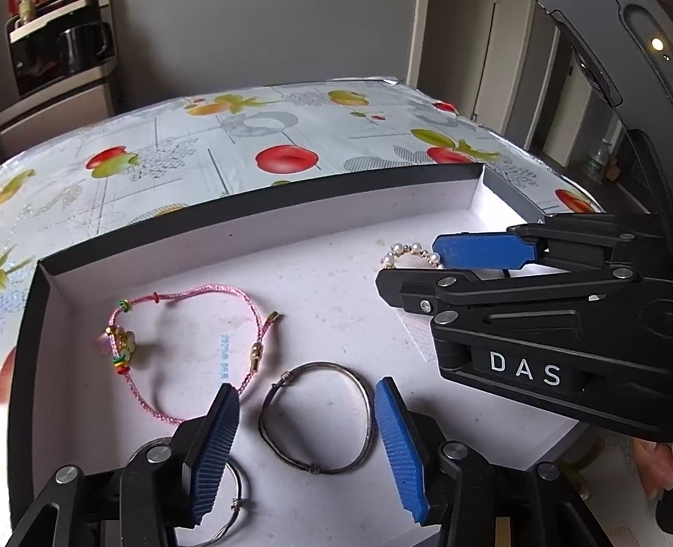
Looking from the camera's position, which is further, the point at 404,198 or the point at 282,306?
the point at 404,198

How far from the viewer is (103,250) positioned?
0.14 metres

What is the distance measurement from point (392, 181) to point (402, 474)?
0.17 metres

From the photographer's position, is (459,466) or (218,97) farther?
(218,97)

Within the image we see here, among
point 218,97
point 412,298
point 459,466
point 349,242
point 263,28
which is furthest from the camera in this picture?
point 263,28

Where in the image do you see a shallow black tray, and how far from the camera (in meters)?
[255, 206], 0.169 meters

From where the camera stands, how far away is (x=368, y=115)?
15.35 inches

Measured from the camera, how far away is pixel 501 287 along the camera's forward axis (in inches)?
3.63

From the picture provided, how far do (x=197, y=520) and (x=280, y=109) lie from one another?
42.8cm

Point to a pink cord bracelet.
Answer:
(212, 290)

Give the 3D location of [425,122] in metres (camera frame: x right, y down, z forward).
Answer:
(0.119, -0.200, 0.394)

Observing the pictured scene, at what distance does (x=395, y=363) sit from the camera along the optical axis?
0.14 meters

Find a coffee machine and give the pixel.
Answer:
[62,50]

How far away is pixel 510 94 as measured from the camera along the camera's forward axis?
175.2 centimetres

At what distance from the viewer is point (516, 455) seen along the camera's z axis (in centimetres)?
11.4

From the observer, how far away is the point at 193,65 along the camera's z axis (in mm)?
997

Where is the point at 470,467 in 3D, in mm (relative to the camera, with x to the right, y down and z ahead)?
(33, 45, 64)

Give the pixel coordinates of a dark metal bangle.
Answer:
(315, 426)

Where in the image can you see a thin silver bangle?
[236, 504]

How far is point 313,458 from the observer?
0.11 m

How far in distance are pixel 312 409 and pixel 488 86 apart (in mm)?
2482

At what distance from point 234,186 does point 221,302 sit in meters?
0.12
